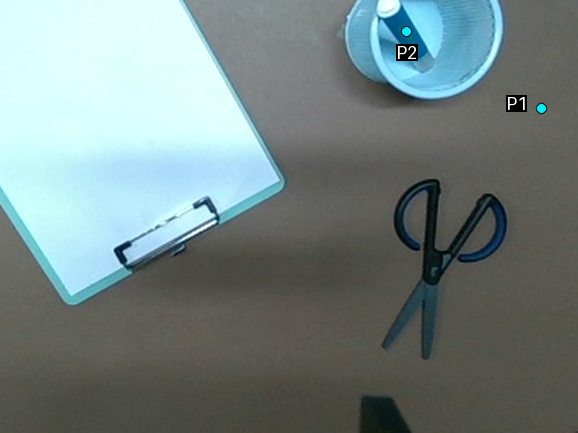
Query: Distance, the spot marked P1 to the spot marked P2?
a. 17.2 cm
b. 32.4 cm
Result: a. 17.2 cm
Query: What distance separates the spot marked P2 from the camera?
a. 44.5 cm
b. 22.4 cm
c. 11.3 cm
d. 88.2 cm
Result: a. 44.5 cm
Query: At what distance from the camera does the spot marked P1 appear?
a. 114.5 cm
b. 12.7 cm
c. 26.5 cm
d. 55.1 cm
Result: d. 55.1 cm
